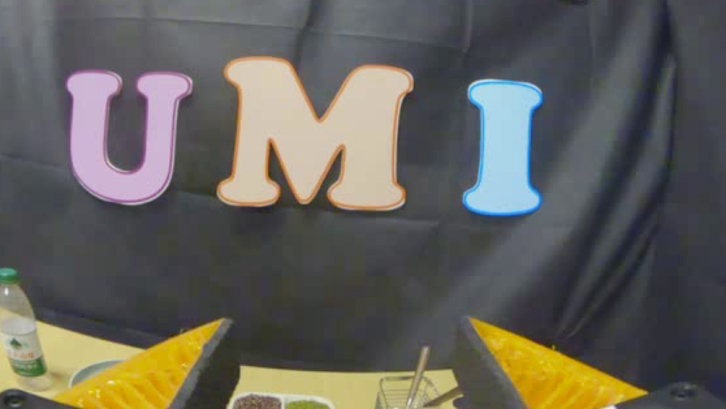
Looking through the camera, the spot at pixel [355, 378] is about 746 millimetres away.
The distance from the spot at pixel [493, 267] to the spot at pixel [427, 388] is 361 millimetres.
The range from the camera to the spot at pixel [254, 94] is 789 millimetres.
